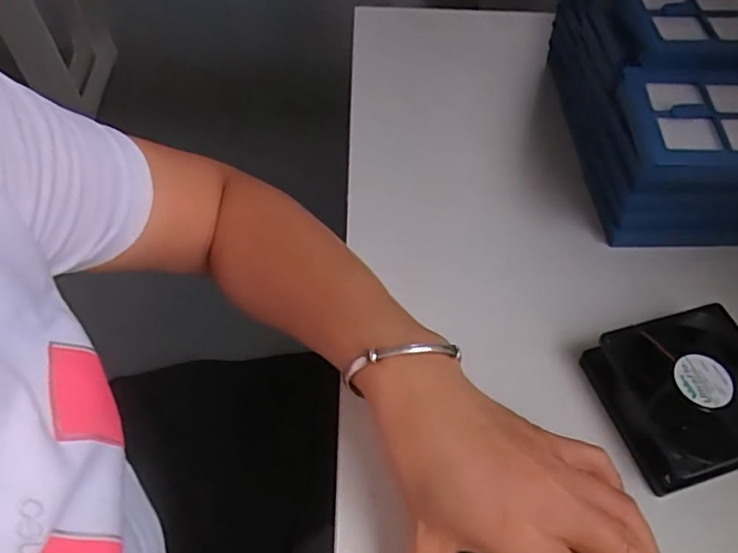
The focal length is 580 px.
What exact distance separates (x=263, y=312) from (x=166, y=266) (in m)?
0.076

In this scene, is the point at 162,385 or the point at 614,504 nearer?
the point at 614,504

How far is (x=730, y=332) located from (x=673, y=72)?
0.177 meters

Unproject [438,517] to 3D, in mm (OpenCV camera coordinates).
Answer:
(33, 113, 272)

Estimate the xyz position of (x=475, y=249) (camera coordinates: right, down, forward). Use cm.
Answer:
(15.8, -4.1, 86.1)

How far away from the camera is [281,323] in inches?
14.83

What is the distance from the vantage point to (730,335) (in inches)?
14.19

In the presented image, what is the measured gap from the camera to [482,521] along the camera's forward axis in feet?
0.858

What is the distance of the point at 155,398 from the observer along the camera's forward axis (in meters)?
0.647

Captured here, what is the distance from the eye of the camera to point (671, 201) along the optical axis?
0.403 meters

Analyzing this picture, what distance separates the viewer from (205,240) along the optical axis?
1.284ft

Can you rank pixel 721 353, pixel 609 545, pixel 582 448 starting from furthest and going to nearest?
1. pixel 721 353
2. pixel 582 448
3. pixel 609 545

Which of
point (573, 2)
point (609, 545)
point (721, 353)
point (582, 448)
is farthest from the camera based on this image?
point (573, 2)

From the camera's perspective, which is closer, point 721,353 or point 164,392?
point 721,353

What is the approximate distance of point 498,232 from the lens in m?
0.825

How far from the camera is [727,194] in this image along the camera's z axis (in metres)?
0.397

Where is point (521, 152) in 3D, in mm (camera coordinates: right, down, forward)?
(192, -157, 727)

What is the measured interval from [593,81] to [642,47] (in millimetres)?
65

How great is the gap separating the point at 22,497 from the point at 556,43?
557 mm

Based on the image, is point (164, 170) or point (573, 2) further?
point (573, 2)

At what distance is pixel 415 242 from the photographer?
894mm

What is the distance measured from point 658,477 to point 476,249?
0.556m

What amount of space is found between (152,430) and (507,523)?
0.477 meters
